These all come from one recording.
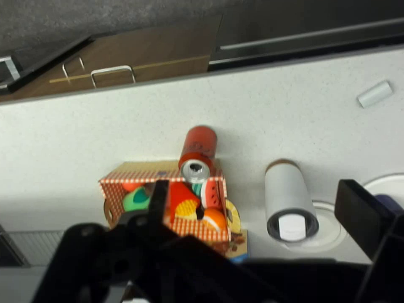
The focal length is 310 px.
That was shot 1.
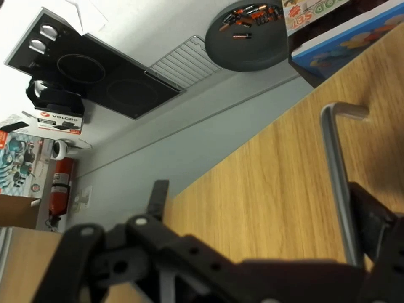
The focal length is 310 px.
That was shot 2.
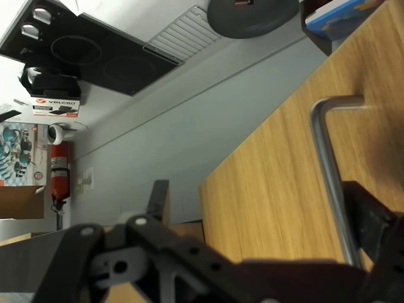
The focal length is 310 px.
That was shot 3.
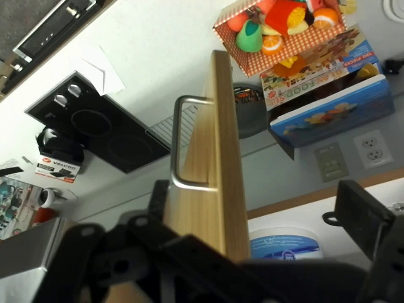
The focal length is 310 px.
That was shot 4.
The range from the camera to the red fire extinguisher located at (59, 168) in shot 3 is 1602 millimeters.
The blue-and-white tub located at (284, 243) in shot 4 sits 577 millimeters from the camera.
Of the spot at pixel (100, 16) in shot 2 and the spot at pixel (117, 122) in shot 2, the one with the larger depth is the spot at pixel (117, 122) in shot 2.
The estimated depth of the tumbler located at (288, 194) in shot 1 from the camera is 567 millimeters.
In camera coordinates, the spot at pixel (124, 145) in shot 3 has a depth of 1360 millimeters.
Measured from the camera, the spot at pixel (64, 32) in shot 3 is 855 millimeters away.
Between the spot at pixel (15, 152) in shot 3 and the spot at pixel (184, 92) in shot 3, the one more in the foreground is the spot at pixel (184, 92) in shot 3.
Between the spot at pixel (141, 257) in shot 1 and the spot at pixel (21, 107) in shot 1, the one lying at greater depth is the spot at pixel (21, 107) in shot 1.
